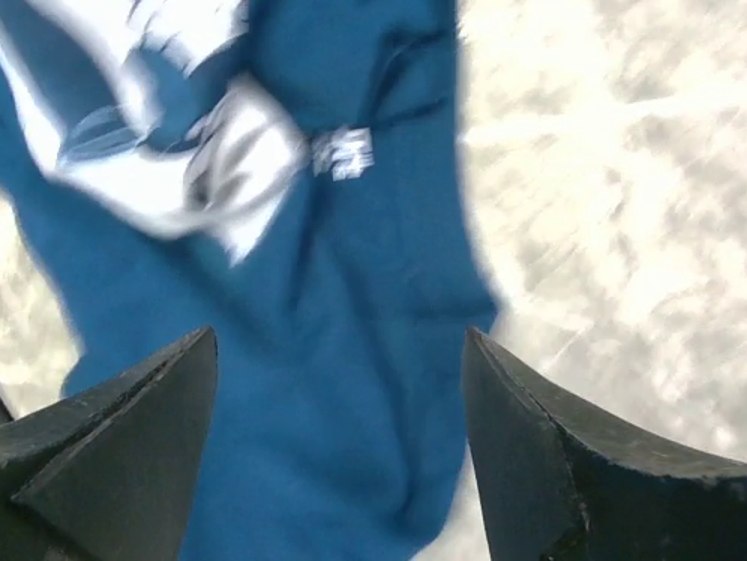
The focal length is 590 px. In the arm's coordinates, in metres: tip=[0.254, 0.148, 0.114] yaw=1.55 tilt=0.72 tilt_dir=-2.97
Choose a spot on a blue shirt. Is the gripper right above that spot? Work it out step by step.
Blue shirt: pixel (330, 318)
Spot straight below the gripper: (387, 274)
Offset right in the picture: about -0.024 m
Offset up in the picture: about -0.020 m
Picture right, in the arm's axes = (cos(yaw), sin(yaw)) = (cos(1.55), sin(1.55)) = (0.021, 1.000)
Picture up, in the arm's axes = (-sin(yaw), cos(yaw)) = (-1.000, 0.021)
Move = offset right * picture right + offset up * picture up = -0.024 * (0.021, 1.000) + (-0.020) * (-1.000, 0.021) = (0.019, -0.024) m
Target = tip + move = (0.254, 0.148) + (0.019, -0.024) = (0.273, 0.124) m
Distance to move = sqrt(0.019^2 + (-0.024)^2) = 0.031 m
Lined up (within 0.02 m)? 0.031 >= 0.02, so no
